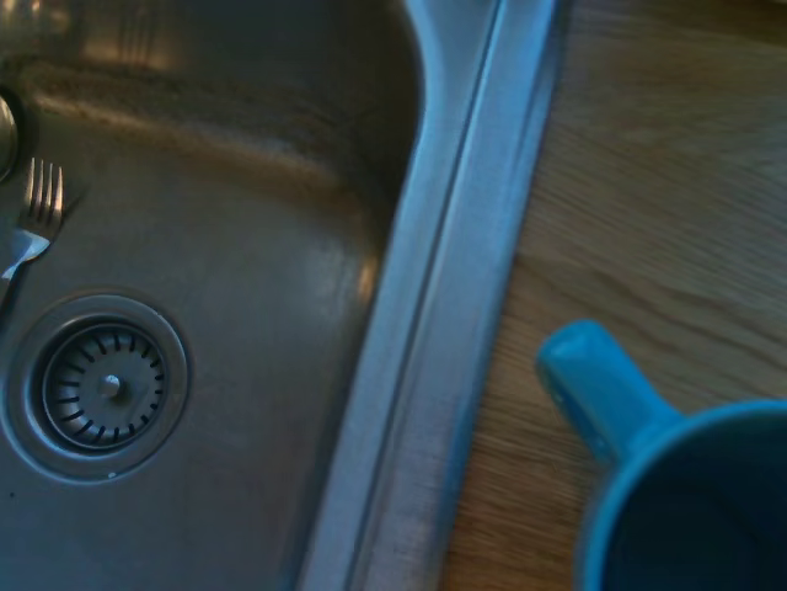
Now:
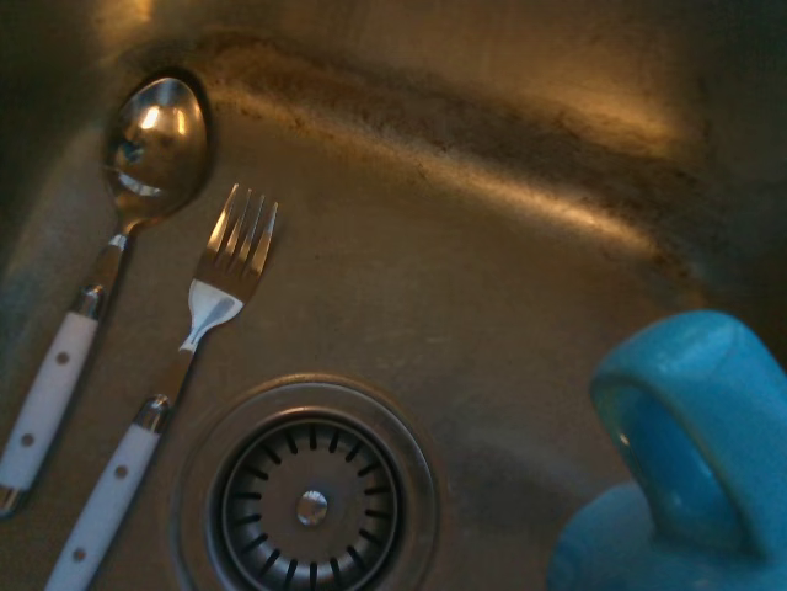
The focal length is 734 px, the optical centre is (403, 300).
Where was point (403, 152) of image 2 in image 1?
[159, 126]
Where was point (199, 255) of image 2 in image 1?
[19, 210]
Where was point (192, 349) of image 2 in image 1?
[9, 277]
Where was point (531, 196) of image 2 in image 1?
[248, 150]
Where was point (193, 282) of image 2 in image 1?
[14, 230]
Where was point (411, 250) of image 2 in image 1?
[167, 195]
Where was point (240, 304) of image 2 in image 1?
[47, 243]
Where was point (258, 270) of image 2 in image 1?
[59, 218]
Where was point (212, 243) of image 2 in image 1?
[26, 201]
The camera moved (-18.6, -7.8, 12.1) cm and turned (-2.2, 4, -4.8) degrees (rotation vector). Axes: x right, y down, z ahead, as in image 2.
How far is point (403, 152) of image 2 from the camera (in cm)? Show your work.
In image 1: (159, 126)
Lens distortion: small
Without the rotation = (159, 126) rotated by (2.2, -4, 4.8) degrees = (115, 68)
Disparity in x = 115 - 403 = -288 px
Pixels from centre = 115 - 403 = -288 px
Depth = (focal length * move right - pixels from centre * move ahead) / disparity = (734 * (-18.6) - (-288) * 12.1) / (-288) = (-13652.4 - (-3484.8)) / (-288) = -10167.6 / (-288) = 35.3 cm
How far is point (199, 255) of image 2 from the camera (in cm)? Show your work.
In image 1: (19, 210)
Lens distortion: small
Without the rotation = (19, 210) rotated by (2.2, -4, 4.8) degrees = (-41, 141)
Disparity in x = -41 - 199 = -240 px
Pixels from centre = -41 - 403 = -444 px
Depth = (focal length * move right - pixels from centre * move ahead) / disparity = (734 * (-18.6) - (-444) * 12.1) / (-240) = (-13652.4 - (-5372.4)) / (-240) = -8280 / (-240) = 34.5 cm
